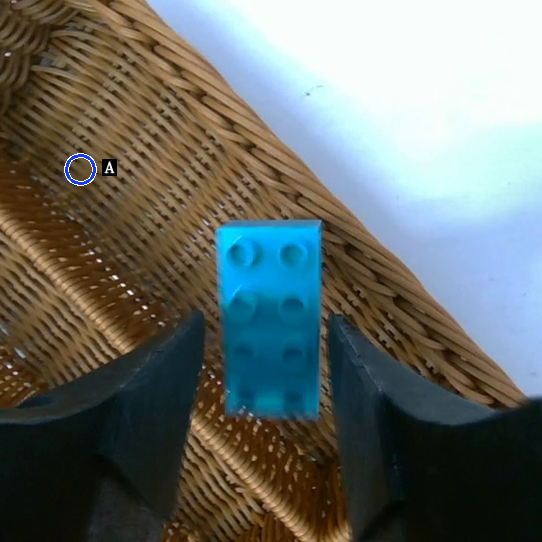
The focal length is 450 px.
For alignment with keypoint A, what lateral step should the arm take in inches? That's 4 inches left.
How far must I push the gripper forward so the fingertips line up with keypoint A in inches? Looks like 4 inches.
